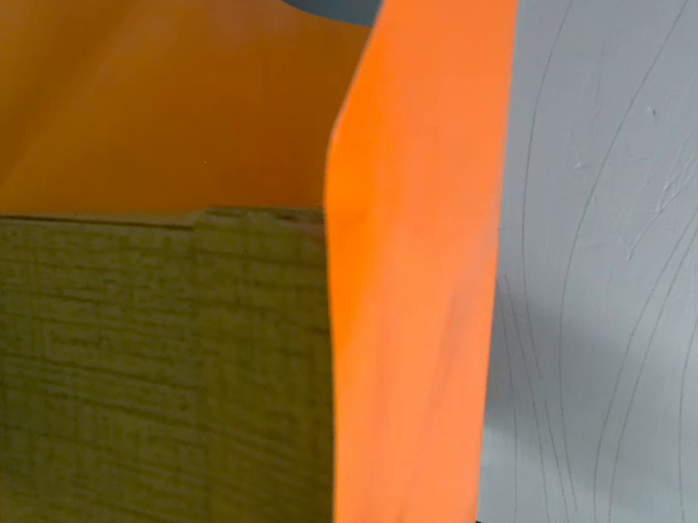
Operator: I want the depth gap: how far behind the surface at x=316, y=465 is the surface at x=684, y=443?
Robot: The gap is 593 mm.
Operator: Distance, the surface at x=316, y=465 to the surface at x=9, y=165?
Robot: Close to 73 mm.
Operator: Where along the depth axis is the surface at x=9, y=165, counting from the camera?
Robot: Its depth is about 95 mm.
